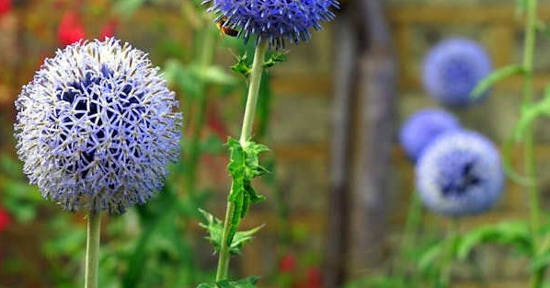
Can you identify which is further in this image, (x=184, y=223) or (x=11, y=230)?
(x=11, y=230)

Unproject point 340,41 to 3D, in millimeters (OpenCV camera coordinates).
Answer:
(208, -324, 3517)

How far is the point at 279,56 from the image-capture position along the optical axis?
1.43m

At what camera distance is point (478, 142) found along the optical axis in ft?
9.30

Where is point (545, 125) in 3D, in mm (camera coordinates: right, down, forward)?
(883, -59, 3622)

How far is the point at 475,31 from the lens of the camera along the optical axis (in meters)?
3.62

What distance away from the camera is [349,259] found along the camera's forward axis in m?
3.47

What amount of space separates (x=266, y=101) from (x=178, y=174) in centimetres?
59

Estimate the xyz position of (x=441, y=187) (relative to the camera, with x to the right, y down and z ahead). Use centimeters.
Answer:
(42, 11, 280)

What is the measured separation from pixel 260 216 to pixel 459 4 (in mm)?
946

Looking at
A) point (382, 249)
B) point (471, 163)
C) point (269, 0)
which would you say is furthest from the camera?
point (382, 249)

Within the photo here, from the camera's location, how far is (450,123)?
10.4 ft

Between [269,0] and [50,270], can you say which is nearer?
[269,0]

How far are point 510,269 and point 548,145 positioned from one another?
42cm

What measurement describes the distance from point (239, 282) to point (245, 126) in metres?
0.21

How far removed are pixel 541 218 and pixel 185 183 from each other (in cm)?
94

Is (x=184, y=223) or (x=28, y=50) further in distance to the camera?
(x=28, y=50)

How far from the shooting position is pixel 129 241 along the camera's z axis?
2.94 metres

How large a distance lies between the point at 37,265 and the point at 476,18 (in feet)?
5.38

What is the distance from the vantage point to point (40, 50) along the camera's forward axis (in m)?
3.57

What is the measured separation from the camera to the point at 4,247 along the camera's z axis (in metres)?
3.53

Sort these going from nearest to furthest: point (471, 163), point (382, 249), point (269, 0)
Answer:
point (269, 0)
point (471, 163)
point (382, 249)

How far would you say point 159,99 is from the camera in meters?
1.40
